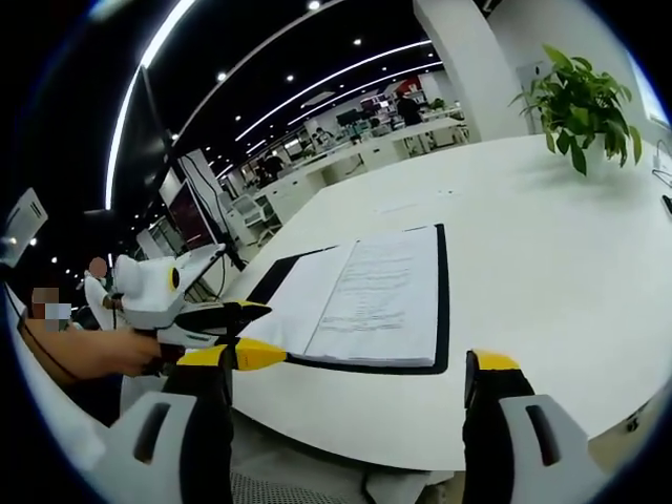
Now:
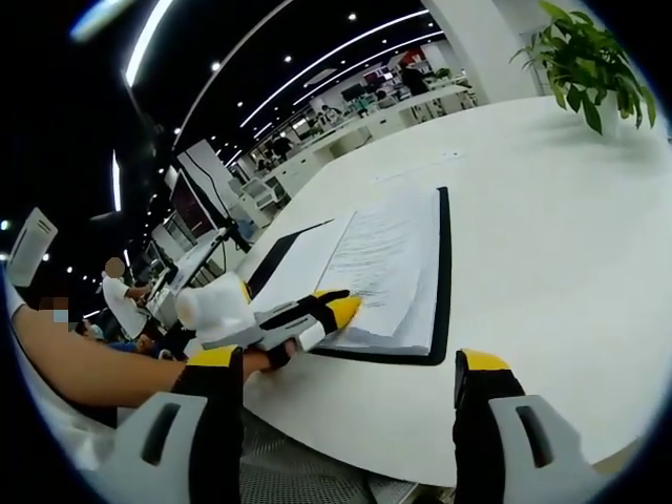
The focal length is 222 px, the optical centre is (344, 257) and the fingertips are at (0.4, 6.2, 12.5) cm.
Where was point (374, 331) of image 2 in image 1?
[380, 348]
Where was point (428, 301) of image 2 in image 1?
[430, 321]
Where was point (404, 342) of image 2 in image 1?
[410, 356]
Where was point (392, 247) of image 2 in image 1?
[395, 275]
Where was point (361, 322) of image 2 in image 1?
[367, 340]
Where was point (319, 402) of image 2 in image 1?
[328, 410]
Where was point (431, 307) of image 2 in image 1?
[433, 326]
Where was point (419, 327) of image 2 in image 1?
[423, 342]
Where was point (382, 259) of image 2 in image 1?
[386, 286]
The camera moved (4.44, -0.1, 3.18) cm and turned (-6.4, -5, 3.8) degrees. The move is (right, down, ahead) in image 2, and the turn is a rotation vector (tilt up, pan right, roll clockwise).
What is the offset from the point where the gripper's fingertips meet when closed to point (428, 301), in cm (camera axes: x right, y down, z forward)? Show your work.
Same point in image 1: (430, 321)
Lens distortion: too large to triangulate
Depth by eye ≈ 21.5 cm
Right of the camera ≈ 8.7 cm
Down from the camera ≈ 4.6 cm
Offset = (right, down, depth) − fingertips = (8.7, 4.6, 21.5) − (0.4, 6.2, 12.5) = (8.3, -1.6, 9.0) cm
If I closed now, would that point be between the fingertips? no
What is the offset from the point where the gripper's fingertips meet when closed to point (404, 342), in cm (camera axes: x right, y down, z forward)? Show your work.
Same point in image 1: (410, 356)
Lens distortion: too large to triangulate
Depth by eye ≈ 19.4 cm
Right of the camera ≈ 5.7 cm
Down from the camera ≈ 8.1 cm
Offset = (right, down, depth) − fingertips = (5.7, 8.1, 19.4) − (0.4, 6.2, 12.5) = (5.3, 1.9, 6.9) cm
If I closed now, would that point be between the fingertips? no
